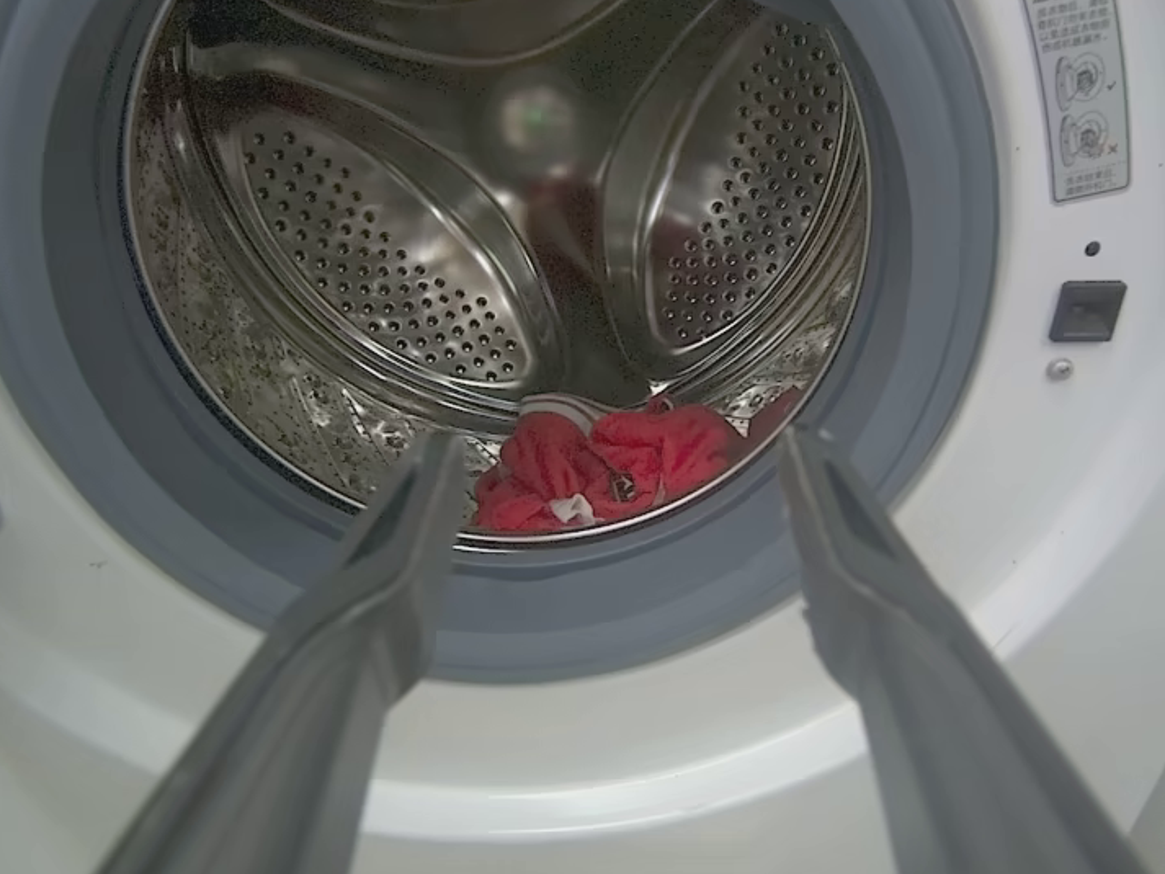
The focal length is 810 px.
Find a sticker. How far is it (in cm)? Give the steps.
Pixel: (1072, 61)
Opposite edges: (1039, 68), (1123, 53)
Size in the image = √((1123 - 1039)² + (68 - 53)²) = 85 px
Real size ≈ 2.6 cm
Depth = focal length · real size / size in the image = 810 · 2.6 / 85 = 24.8 cm
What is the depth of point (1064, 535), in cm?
31.7
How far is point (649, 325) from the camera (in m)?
0.69
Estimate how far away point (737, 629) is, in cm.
34.8
